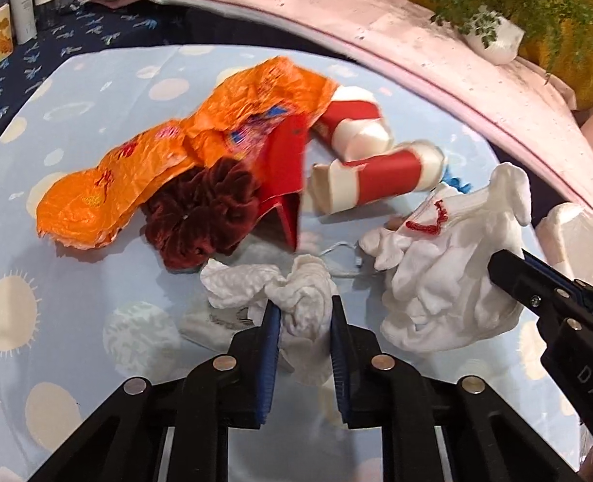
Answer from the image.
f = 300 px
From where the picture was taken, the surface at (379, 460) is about 5.7 inches away.
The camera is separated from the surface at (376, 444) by 6.0 inches.
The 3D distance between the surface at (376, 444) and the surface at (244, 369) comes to 5.2 inches.
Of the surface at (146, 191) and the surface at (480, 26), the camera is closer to the surface at (146, 191).
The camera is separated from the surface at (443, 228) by 5.7 inches.
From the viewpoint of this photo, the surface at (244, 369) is 3.1 inches away.
